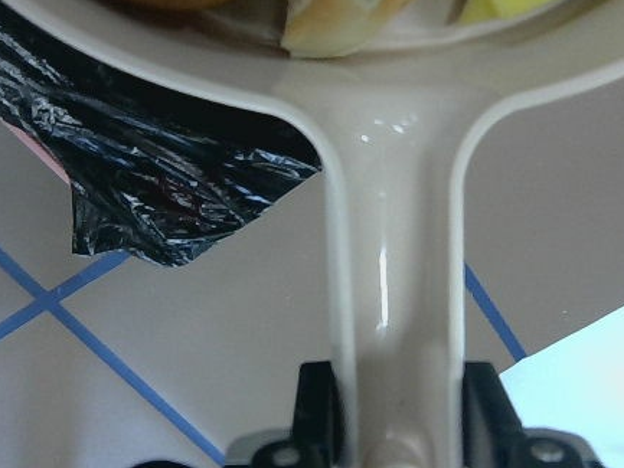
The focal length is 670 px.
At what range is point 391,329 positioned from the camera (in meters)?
0.15

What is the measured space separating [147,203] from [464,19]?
0.548 ft

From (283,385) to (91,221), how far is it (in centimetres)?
23.4

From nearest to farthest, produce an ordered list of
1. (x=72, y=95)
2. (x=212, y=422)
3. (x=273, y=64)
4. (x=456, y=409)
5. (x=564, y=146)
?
1. (x=456, y=409)
2. (x=273, y=64)
3. (x=72, y=95)
4. (x=564, y=146)
5. (x=212, y=422)

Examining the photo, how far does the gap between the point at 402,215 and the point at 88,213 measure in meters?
0.20

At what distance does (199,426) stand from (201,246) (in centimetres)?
23.6

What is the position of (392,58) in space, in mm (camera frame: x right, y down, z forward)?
(22, -48, 183)

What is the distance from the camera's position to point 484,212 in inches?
17.37

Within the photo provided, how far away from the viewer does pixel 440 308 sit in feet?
0.49

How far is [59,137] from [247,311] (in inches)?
8.20

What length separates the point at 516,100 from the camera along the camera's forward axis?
5.82 inches

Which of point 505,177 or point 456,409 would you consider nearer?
point 456,409

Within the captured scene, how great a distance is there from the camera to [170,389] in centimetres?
48.8

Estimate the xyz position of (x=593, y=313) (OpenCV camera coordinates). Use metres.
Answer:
(0.207, 0.058, 0.485)

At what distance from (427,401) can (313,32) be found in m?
0.10

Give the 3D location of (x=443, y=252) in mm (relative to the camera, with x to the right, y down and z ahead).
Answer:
(29, 4, 148)

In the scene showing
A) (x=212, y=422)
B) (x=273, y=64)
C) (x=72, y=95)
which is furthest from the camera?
(x=212, y=422)

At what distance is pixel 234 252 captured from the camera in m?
0.44

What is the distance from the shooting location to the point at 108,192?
0.30 meters

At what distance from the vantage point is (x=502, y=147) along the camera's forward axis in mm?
421

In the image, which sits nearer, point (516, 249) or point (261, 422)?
point (516, 249)

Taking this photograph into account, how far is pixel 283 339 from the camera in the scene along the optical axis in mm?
475
